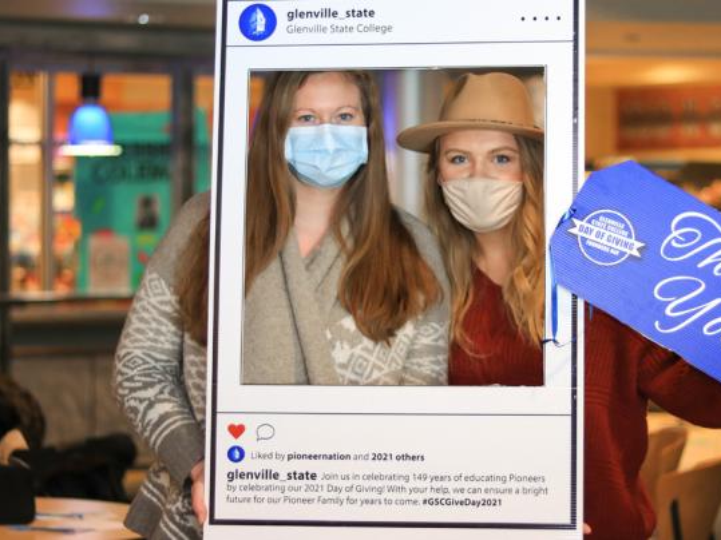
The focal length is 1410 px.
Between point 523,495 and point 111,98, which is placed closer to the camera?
point 523,495

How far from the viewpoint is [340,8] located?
7.03 feet

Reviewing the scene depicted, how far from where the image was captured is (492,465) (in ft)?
6.74

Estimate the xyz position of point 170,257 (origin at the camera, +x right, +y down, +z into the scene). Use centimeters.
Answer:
(-33, -2, 243)

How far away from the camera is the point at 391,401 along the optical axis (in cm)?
208

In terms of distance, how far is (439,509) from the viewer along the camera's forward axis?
2.07m

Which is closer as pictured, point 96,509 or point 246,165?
point 246,165

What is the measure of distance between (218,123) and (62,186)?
9.00m

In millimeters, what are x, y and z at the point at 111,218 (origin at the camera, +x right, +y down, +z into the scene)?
(-1938, -401, 10997)

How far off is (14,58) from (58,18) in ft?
1.65

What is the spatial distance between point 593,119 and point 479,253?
12.0 m

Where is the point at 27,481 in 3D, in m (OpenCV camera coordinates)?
(-0.94, 0.60, 3.99)

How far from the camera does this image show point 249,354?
2111 millimetres

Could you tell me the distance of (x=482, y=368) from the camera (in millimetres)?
2157

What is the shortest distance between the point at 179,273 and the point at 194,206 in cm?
13

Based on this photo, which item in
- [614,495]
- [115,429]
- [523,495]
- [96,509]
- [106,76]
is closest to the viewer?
[523,495]

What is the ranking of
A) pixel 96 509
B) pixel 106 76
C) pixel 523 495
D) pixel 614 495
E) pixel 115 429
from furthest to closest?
pixel 106 76, pixel 115 429, pixel 96 509, pixel 614 495, pixel 523 495

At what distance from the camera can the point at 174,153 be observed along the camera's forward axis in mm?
10792

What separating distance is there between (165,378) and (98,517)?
1.90 metres

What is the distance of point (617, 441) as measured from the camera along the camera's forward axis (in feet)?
8.13

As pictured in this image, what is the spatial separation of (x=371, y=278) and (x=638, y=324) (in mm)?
417

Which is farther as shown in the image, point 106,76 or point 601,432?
point 106,76

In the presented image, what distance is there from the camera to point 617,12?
906cm
